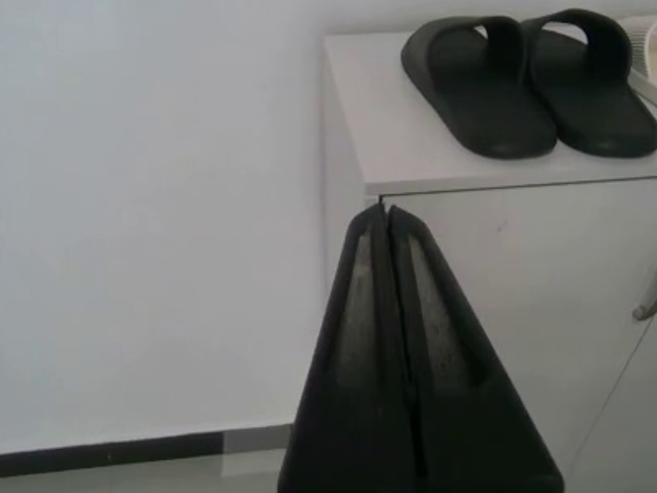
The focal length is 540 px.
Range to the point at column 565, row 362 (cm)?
41.6 centimetres.
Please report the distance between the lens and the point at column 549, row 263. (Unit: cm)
33.8 centimetres.
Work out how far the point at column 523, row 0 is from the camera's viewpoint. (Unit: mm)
498 millimetres.
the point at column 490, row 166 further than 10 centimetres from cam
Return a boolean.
True
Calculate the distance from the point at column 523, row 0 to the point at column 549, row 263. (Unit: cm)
29.4 centimetres.
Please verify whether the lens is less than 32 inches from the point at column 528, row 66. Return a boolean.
True
